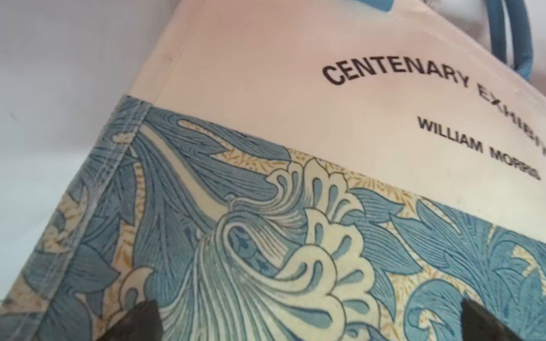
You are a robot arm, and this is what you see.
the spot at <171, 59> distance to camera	14 centimetres
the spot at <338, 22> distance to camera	18 centimetres
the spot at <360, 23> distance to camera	19 centimetres
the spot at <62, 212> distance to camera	11 centimetres
